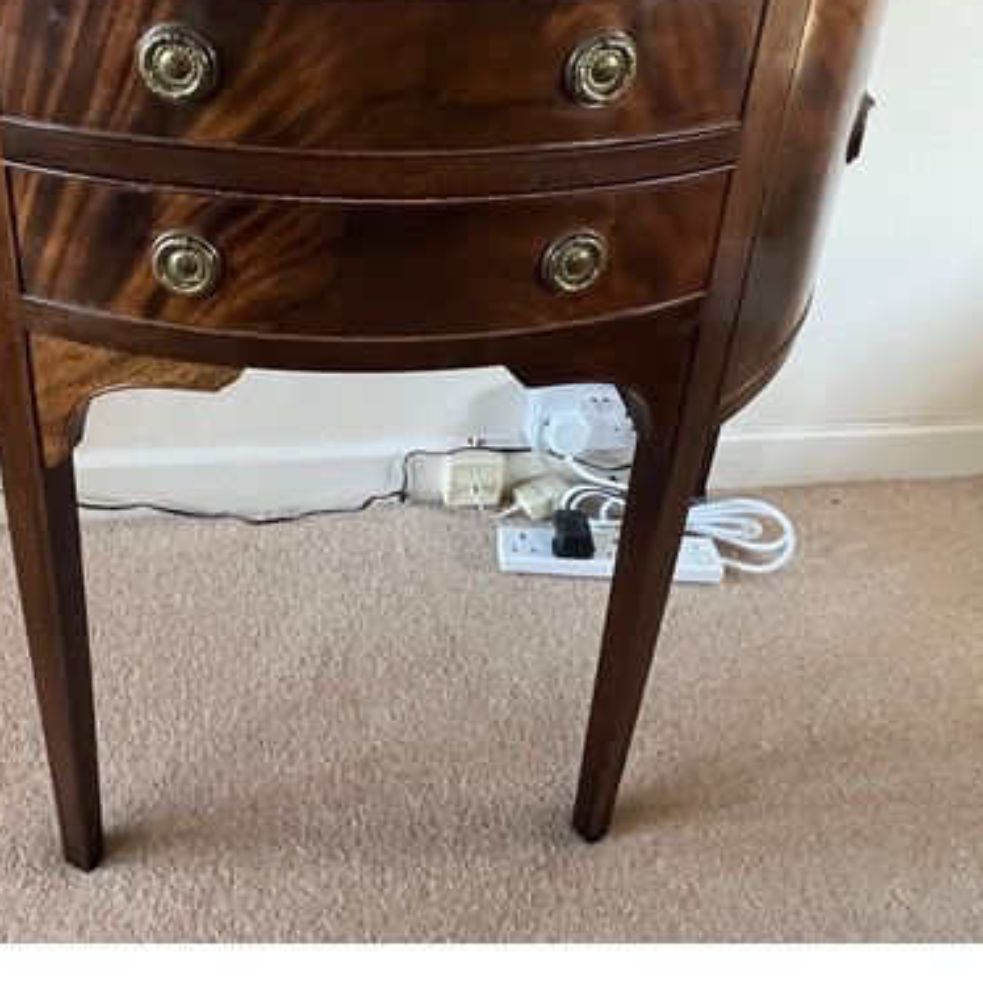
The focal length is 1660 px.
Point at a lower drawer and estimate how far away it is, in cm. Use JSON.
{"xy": [361, 256], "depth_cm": 135.3}
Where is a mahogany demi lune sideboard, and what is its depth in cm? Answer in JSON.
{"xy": [324, 137], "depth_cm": 130.3}
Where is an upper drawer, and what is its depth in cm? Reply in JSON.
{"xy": [369, 61], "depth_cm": 127.7}
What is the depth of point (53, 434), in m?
1.491
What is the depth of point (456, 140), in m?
1.315
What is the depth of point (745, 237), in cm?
146.3
